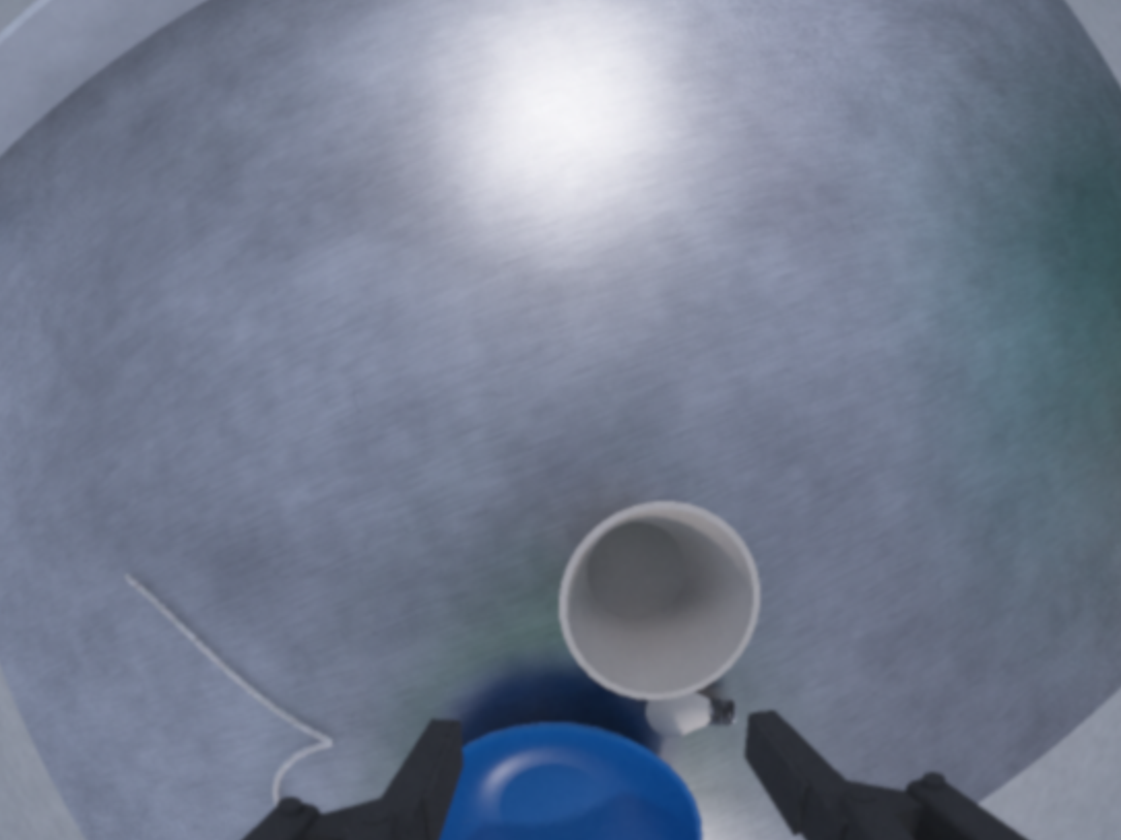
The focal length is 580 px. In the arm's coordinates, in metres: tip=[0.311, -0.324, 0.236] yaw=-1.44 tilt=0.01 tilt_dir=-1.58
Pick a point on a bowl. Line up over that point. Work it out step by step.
Bowl: pixel (562, 836)
Where the gripper would land: (578, 597)
Gap right in the image ≈ -0.010 m
Gap up in the image ≈ -0.172 m
Image right, in the arm's axes = (cos(yaw), sin(yaw)) = (cos(-1.44), sin(-1.44)) = (0.130, -0.991)
Image up, in the arm's axes = (-sin(yaw), cos(yaw)) = (0.991, 0.130)
Move = gap right * image right + gap up * image up = -0.010 * (0.130, -0.991) + (-0.172) * (0.991, 0.130) = (-0.172, -0.012) m
New position = tip + move = (0.311, -0.324) + (-0.172, -0.012) = (0.139, -0.336) m
Distance to move = sqrt((-0.172)^2 + (-0.012)^2) = 0.172 m
Lined up to begin with (within 0.02 m)? 0.172 >= 0.02, so no
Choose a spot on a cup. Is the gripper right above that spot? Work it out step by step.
Cup: pixel (659, 601)
Where the gripper would land: (578, 597)
Gap right in the image ≈ 0.048 m
Gap up in the image ≈ -0.012 m
Image right, in the arm's axes = (cos(yaw), sin(yaw)) = (cos(-1.44), sin(-1.44)) = (0.130, -0.991)
Image up, in the arm's axes = (-sin(yaw), cos(yaw)) = (0.991, 0.130)
Move = gap right * image right + gap up * image up = 0.048 * (0.130, -0.991) + (-0.012) * (0.991, 0.130) = (-0.006, -0.049) m
New position = tip + move = (0.311, -0.324) + (-0.006, -0.049) = (0.305, -0.373) m
Distance to move = sqrt((-0.006)^2 + (-0.049)^2) = 0.049 m
Lined up (within 0.02 m)? 0.049 >= 0.02, so no
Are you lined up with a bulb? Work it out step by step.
Bulb: pixel (690, 713)
Where the gripper would land: (578, 597)
Gap right in the image ≈ 0.063 m
Gap up in the image ≈ -0.073 m
Image right, in the arm's axes = (cos(yaw), sin(yaw)) = (cos(-1.44), sin(-1.44)) = (0.130, -0.991)
Image up, in the arm's axes = (-sin(yaw), cos(yaw)) = (0.991, 0.130)
Move = gap right * image right + gap up * image up = 0.063 * (0.130, -0.991) + (-0.073) * (0.991, 0.130) = (-0.064, -0.072) m
New position = tip + move = (0.311, -0.324) + (-0.064, -0.072) = (0.247, -0.396) m
Distance to move = sqrt((-0.064)^2 + (-0.072)^2) = 0.096 m
Lined up (within 0.02 m)? 0.096 >= 0.02, so no
